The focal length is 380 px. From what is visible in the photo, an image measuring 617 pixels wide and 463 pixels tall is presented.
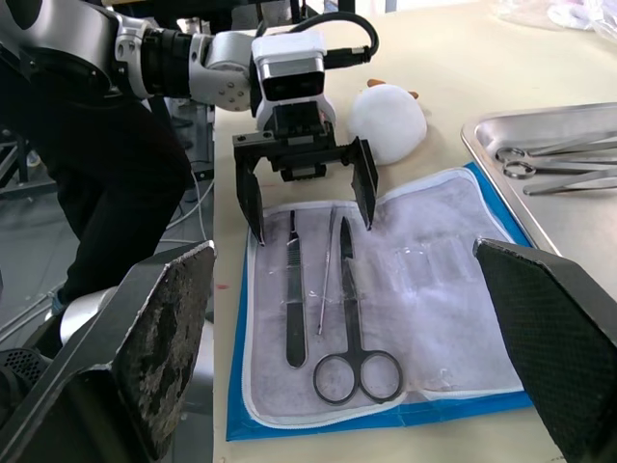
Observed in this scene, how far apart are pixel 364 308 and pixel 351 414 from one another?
0.060m

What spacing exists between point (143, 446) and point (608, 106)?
1.472 feet

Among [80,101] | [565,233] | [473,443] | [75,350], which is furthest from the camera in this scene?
[80,101]

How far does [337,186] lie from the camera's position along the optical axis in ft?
1.033

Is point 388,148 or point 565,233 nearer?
point 565,233

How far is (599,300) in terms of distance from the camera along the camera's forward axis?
0.209 feet

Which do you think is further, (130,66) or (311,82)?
(130,66)

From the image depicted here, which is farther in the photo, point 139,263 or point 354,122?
point 354,122

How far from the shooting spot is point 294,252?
0.257 meters

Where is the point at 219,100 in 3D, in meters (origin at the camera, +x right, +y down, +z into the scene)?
(-0.086, -0.122, 0.359)

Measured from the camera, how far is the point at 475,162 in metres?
0.320

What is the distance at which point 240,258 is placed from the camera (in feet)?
0.873

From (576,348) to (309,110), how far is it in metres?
0.258

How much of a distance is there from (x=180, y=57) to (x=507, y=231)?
30.3 centimetres

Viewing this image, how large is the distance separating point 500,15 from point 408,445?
0.720m

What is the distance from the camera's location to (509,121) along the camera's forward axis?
1.157 feet

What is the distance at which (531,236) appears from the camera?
0.252 metres

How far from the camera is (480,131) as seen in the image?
1.145ft

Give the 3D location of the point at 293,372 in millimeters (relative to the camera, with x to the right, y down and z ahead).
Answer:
(-8, 76, 196)

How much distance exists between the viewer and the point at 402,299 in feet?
0.734

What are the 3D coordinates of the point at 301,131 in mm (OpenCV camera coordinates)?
(-6, -74, 290)

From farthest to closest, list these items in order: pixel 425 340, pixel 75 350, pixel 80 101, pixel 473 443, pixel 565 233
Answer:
pixel 80 101
pixel 565 233
pixel 425 340
pixel 473 443
pixel 75 350

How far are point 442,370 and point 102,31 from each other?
13.78 inches
